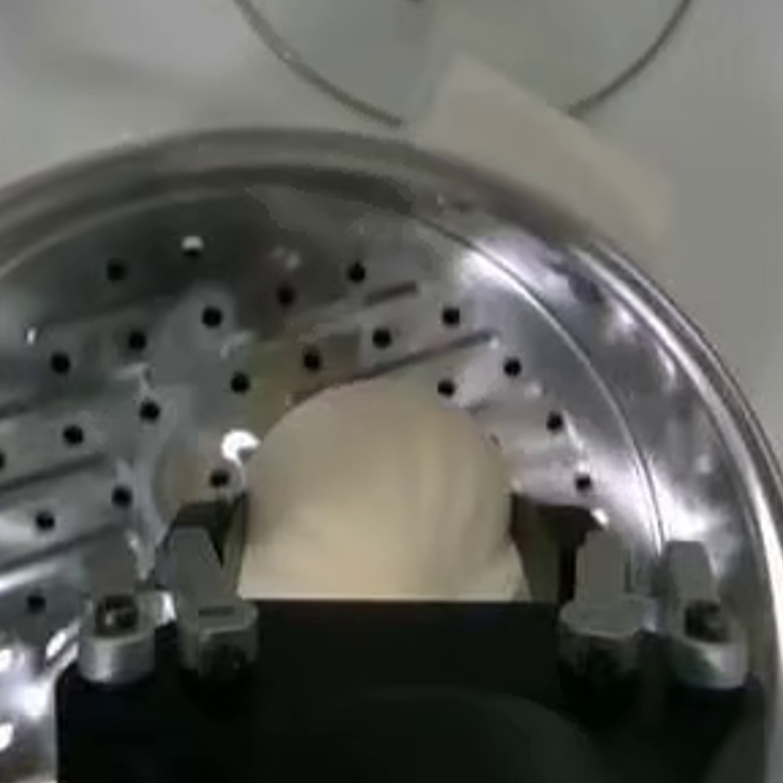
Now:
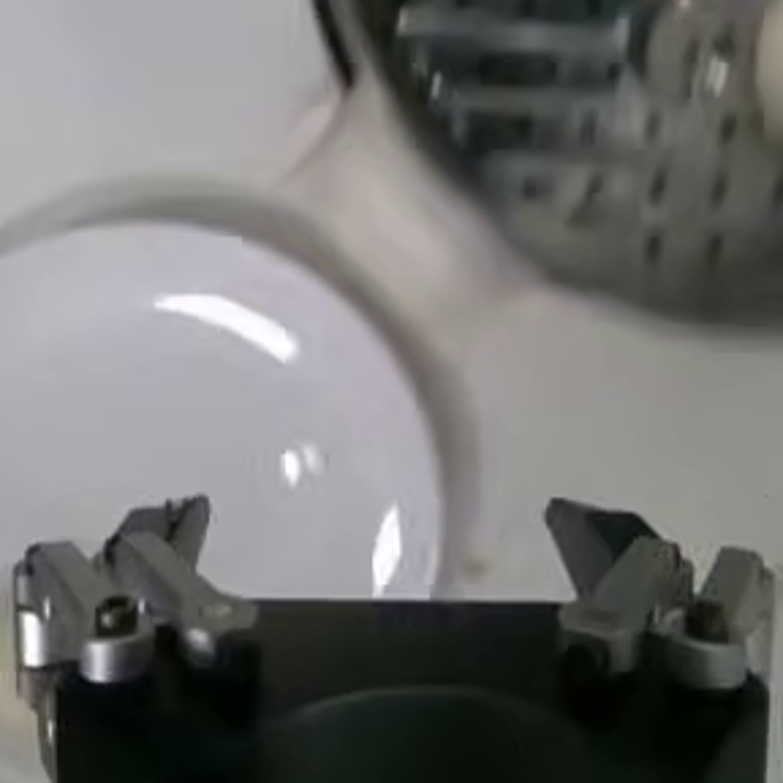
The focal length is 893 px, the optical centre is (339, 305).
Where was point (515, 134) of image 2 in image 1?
out of view
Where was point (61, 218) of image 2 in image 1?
out of view
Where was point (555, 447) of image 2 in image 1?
out of view
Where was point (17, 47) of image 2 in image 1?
out of view
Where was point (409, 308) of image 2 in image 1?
out of view
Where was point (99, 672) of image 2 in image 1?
on the gripper
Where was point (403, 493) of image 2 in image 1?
out of view
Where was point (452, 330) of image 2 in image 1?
out of view
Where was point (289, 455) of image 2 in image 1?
out of view
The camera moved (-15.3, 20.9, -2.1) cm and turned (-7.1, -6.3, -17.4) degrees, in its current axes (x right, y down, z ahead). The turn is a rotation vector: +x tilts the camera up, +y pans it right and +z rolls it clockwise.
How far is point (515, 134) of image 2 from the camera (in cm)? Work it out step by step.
Same point in image 1: out of view, so can't triangulate
Depth: about 33.4 cm
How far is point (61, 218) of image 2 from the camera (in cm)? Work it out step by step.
Same point in image 1: out of view, so can't triangulate
Depth: about 47.2 cm
